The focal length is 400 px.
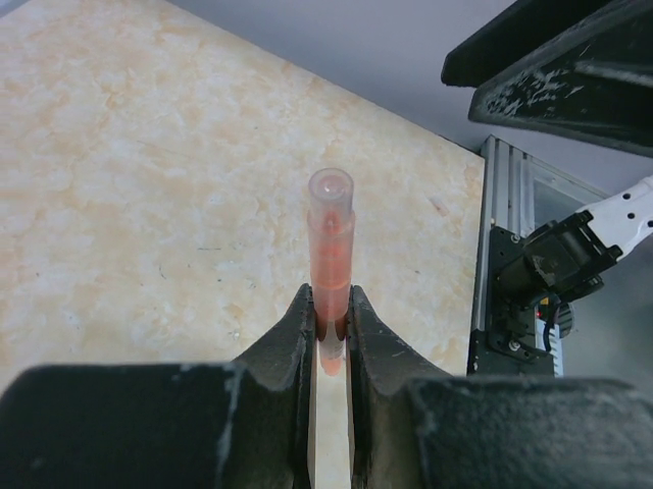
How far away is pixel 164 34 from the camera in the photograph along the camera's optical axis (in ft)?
1.917

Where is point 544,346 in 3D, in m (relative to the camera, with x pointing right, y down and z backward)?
(0.280, 0.134, -0.520)

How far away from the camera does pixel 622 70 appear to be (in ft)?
0.432

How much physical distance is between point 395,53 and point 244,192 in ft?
1.186

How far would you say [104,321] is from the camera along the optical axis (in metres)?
0.369

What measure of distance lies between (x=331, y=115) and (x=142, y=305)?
39.0cm

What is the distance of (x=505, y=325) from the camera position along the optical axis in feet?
1.665

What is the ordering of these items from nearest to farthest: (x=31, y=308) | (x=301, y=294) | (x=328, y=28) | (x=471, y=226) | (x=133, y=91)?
(x=301, y=294)
(x=31, y=308)
(x=133, y=91)
(x=471, y=226)
(x=328, y=28)

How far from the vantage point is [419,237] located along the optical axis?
550 millimetres

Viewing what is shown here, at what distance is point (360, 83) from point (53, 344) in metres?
0.593

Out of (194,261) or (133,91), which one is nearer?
(194,261)

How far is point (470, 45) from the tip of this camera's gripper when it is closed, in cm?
11.8

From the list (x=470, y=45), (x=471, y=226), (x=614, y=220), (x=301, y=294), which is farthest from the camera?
(x=471, y=226)

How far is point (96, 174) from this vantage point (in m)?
0.438

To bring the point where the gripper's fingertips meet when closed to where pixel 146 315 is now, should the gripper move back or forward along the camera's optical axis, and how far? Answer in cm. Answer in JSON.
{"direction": "forward", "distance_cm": 23.5}

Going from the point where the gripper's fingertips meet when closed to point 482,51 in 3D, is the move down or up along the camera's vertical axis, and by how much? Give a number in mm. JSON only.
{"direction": "up", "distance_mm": 101}

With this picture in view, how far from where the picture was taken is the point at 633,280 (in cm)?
64.9

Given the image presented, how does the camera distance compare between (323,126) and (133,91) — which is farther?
(323,126)

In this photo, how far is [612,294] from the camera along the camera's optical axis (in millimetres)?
616

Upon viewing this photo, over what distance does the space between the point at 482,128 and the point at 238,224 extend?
1.617 feet

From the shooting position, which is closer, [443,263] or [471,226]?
[443,263]

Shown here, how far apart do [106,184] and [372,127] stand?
389 mm

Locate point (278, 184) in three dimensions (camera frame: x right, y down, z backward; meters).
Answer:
(-0.069, -0.078, -0.515)

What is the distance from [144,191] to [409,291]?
0.335 metres

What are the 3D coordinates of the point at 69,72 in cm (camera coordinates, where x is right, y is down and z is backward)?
(-32.8, -21.6, -49.4)

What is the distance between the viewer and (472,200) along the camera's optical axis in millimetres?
625

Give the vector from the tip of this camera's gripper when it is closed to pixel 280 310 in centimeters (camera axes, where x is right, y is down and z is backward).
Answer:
(-5.7, 5.1, -28.2)
